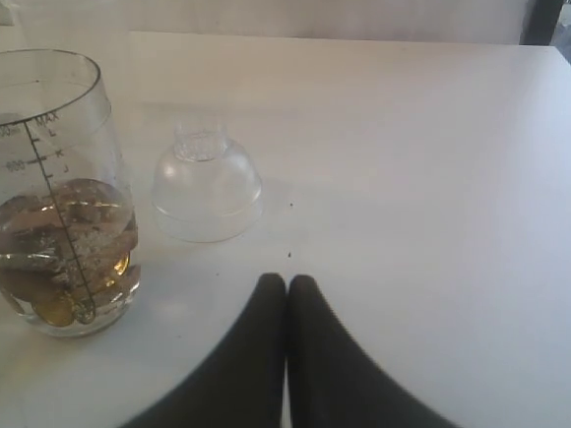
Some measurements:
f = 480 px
Depth estimate for the spot at (533, 258), please.
Answer:
35.2 cm
Who's closer to the camera, the spot at (323, 92) or the spot at (457, 40)?
Answer:
The spot at (323, 92)
What's the as-the-crow-flies distance from the spot at (282, 49) to the spot at (323, 92)?
Answer:
15.6 cm
